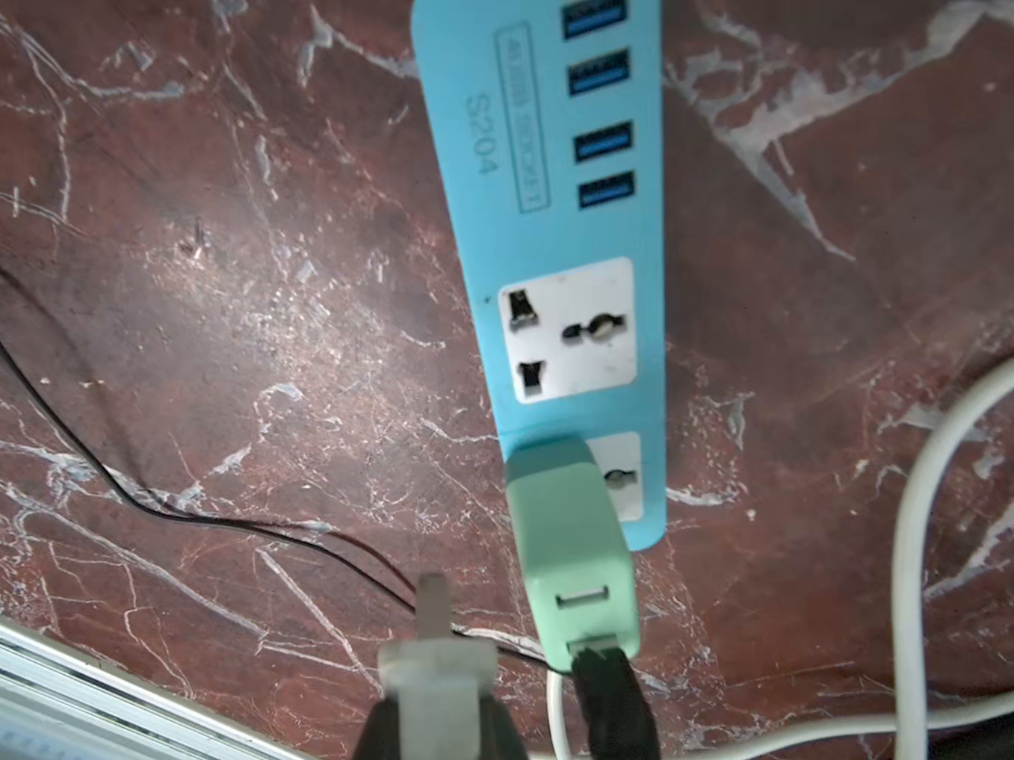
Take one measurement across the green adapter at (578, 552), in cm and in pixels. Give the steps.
Actual span ≈ 2.5 cm
Endpoints: (521, 566), (625, 542)
Span in pixels = √((625 − 521)² + (566 − 542)²) = 107 px
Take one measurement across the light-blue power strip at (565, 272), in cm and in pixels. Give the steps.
Actual span ≈ 5.0 cm
Endpoints: (464, 274), (663, 271)
Span in pixels = √((663 − 464)² + (274 − 271)²) = 199 px
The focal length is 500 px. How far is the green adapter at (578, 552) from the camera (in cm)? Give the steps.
Distance = focal length × actual span / span in pixels = 500 × 2.5 / 107 = 11.7 cm
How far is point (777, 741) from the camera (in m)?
0.246
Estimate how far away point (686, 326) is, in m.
0.165
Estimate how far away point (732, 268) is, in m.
0.154
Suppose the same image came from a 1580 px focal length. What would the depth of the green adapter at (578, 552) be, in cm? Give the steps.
Distance = focal length × actual span / span in pixels = 1580 × 2.5 / 107 = 36.9 cm
